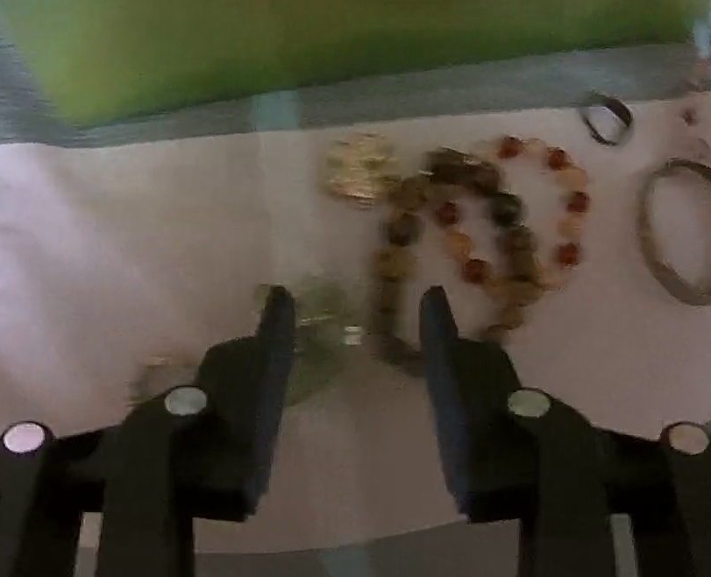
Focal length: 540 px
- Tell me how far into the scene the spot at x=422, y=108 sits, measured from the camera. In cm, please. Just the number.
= 18.0
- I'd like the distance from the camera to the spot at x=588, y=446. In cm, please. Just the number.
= 7.3
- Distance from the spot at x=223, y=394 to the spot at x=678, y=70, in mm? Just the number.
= 236
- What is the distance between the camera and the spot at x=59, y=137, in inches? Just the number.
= 6.3
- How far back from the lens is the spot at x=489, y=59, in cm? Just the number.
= 18.7
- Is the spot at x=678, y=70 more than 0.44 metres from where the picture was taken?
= no
